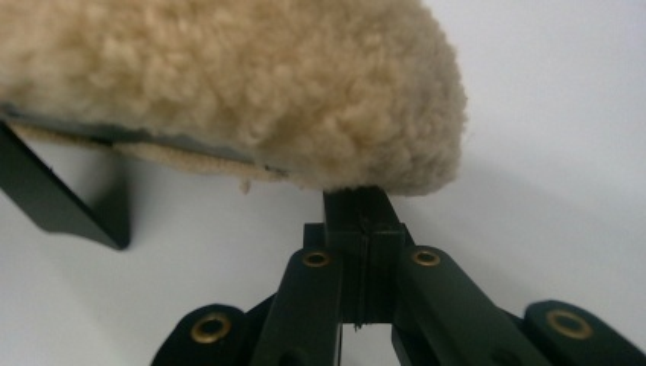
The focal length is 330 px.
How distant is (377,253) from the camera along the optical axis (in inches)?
3.03

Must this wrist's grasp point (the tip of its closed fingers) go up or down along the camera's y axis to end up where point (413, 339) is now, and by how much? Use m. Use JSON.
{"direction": "down", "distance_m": 0.025}

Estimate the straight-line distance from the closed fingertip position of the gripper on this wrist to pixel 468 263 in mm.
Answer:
58

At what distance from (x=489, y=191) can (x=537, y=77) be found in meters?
0.064

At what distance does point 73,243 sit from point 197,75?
0.474 feet

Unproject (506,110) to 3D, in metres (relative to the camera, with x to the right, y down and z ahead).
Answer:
(0.085, -0.033, 0.151)

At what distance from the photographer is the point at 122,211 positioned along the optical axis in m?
0.162

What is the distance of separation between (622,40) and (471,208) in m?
0.113

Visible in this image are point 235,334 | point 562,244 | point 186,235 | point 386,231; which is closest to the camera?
point 235,334

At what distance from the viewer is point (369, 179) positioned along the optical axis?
0.286 feet

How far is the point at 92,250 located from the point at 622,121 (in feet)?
0.808

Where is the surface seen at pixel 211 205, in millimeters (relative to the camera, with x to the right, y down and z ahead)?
(-52, 11, 156)

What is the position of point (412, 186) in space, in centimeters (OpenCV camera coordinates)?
(2.5, 0.1, 9.3)

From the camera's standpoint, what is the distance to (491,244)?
131 mm

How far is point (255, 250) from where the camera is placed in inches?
5.69

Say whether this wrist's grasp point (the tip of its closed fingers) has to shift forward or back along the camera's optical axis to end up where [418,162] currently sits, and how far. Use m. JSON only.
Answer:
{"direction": "back", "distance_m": 0.025}

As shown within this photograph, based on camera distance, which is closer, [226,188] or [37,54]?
[37,54]

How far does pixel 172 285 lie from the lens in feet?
0.473

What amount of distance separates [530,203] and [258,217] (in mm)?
116

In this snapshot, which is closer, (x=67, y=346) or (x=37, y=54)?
(x=37, y=54)

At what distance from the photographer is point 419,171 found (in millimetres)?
89

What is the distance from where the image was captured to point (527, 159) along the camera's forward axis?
0.142m

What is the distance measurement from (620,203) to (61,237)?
0.249m

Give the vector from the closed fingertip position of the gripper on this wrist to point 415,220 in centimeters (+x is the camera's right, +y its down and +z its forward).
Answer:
(3.0, 0.9, 2.7)

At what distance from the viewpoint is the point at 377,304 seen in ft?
0.262

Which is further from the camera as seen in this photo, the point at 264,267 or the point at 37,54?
the point at 264,267

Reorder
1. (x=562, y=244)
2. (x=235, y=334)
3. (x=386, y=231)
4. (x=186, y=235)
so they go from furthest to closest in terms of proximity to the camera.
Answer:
(x=186, y=235) > (x=562, y=244) > (x=386, y=231) > (x=235, y=334)
